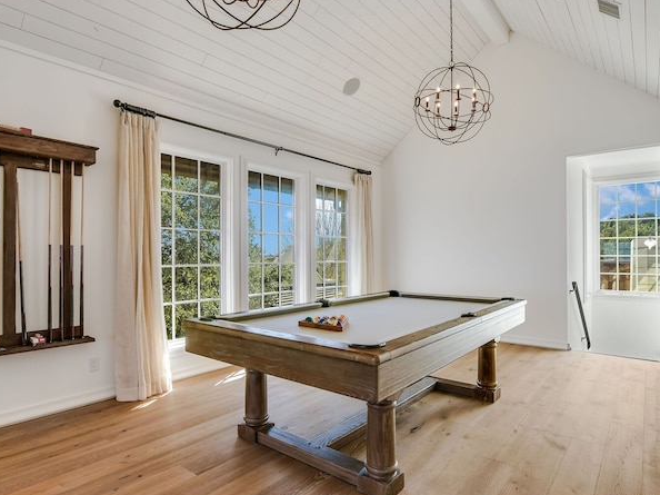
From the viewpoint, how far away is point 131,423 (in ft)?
9.25

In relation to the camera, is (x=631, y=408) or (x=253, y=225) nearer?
(x=631, y=408)

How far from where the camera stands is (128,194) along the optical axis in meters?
3.29

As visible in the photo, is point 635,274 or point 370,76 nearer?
point 370,76

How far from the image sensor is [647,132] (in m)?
4.41

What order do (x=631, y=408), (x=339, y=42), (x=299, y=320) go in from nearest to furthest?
(x=299, y=320) → (x=631, y=408) → (x=339, y=42)

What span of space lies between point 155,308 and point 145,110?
167 centimetres

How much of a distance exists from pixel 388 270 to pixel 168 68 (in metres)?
4.17

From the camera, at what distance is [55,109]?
3.02 meters

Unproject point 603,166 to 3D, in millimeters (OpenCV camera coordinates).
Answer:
(3736, -1109, 5641)

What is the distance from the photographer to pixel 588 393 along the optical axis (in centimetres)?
343

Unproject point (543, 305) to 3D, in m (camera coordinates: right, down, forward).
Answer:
(2.60, 0.70, 5.03)

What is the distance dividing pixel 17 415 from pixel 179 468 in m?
1.47

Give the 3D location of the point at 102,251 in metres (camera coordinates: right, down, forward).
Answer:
(-1.83, 0.03, 3.27)

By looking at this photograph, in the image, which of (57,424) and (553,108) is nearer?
(57,424)

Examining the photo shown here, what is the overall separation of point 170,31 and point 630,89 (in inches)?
185

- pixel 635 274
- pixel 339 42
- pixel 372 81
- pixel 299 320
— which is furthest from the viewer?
pixel 635 274

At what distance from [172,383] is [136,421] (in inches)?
31.6

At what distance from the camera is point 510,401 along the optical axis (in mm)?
3252

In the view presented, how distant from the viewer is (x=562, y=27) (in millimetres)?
3970

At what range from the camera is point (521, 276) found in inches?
204

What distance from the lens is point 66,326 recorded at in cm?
301

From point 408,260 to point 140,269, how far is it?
3948mm
